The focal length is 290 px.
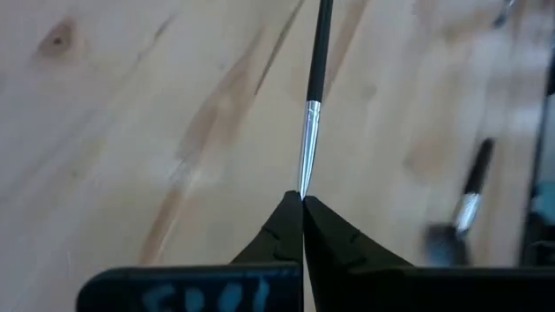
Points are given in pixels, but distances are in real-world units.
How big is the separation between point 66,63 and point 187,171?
0.209 ft

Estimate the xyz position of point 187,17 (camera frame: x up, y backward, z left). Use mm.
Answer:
(69, -141, 45)

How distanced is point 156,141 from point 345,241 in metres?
0.094

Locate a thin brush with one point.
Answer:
(315,76)

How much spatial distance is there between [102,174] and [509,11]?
46.5cm

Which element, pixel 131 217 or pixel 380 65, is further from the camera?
pixel 380 65

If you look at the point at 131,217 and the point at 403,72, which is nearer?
the point at 131,217

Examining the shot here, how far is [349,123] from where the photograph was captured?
0.192 meters

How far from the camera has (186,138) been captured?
13.3cm

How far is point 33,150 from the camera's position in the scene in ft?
0.339

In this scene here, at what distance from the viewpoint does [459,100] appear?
10.81 inches

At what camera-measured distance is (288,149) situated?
16.3 centimetres

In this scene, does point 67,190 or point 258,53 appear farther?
point 258,53

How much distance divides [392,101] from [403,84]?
0.075 ft

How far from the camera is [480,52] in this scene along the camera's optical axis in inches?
12.01

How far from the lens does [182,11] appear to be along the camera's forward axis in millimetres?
141

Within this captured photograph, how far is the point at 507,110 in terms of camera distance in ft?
1.088

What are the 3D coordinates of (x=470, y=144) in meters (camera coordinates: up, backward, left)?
(0.011, -0.279, -0.192)
